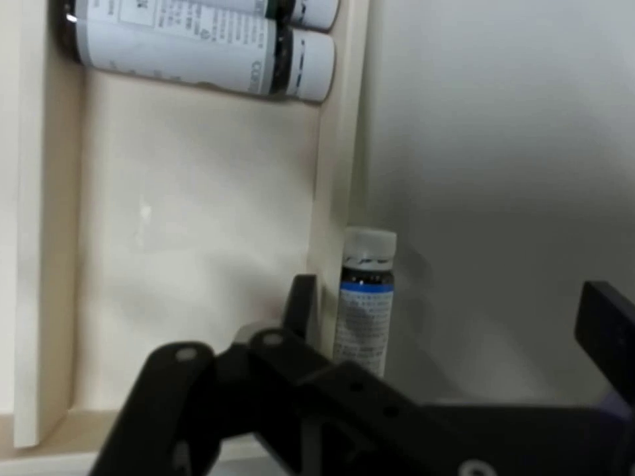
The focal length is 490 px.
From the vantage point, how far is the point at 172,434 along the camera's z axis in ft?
0.283

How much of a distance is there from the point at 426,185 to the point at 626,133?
0.102m

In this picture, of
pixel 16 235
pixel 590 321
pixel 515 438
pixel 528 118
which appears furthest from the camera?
pixel 528 118

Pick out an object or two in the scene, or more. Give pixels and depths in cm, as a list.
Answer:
- tray [337,153]: 17.0 cm
- bottle [366,308]: 17.7 cm
- tabletop [509,133]: 20.2 cm

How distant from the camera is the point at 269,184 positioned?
184 mm

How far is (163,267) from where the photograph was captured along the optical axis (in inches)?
7.11

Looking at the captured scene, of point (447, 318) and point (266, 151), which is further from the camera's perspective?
point (447, 318)

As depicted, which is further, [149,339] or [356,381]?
[149,339]

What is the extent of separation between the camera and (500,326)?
214 millimetres

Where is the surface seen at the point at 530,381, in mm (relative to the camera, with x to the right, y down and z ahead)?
(100, 67, 220)

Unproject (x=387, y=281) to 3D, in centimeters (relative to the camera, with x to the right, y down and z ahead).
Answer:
(2.6, 1.6, 17.9)

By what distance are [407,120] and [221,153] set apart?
0.241 feet

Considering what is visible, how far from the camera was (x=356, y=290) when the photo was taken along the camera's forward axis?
0.578ft

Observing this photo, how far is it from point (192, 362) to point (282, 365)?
19 mm

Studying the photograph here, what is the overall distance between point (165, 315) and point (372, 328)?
7.6 cm

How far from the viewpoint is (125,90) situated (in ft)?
0.557

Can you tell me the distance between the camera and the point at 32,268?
0.155 meters

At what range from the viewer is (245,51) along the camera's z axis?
0.508 feet
